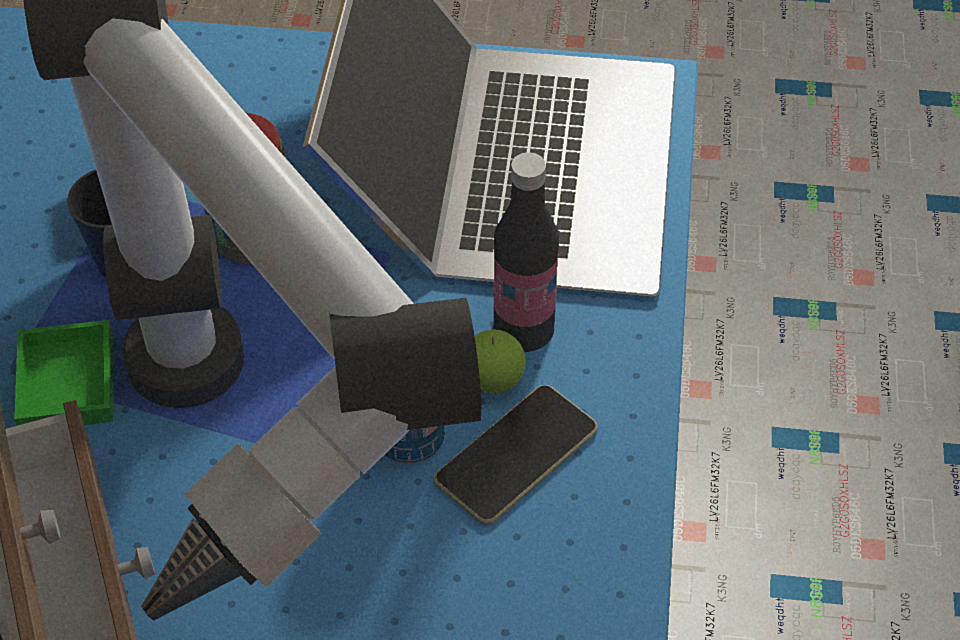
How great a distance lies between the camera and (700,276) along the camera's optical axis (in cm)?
266.3

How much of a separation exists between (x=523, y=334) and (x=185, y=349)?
1.051ft

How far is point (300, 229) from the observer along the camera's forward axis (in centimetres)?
112.8

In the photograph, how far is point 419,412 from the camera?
1.098 metres

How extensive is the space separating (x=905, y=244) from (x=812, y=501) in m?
0.537

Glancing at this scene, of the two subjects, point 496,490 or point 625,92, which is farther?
point 625,92

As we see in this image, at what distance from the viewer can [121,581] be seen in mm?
1394

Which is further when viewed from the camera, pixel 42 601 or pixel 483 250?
pixel 483 250

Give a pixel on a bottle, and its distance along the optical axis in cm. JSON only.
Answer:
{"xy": [526, 258], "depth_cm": 150.4}

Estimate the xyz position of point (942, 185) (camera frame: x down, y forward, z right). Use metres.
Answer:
(-0.226, 2.786, 0.779)

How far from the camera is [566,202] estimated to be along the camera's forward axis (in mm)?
1718

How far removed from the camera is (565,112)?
1.801 metres

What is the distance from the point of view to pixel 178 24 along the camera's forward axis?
1.910m

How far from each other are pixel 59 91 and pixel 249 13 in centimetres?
126.0

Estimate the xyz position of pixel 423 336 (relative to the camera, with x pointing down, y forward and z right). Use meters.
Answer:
(0.011, 1.090, -0.037)

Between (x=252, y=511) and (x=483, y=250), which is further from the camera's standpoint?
(x=483, y=250)

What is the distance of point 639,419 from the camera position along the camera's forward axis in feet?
5.126

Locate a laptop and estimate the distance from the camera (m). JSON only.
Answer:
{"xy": [461, 135], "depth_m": 1.780}

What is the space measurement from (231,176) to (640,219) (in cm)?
65.3
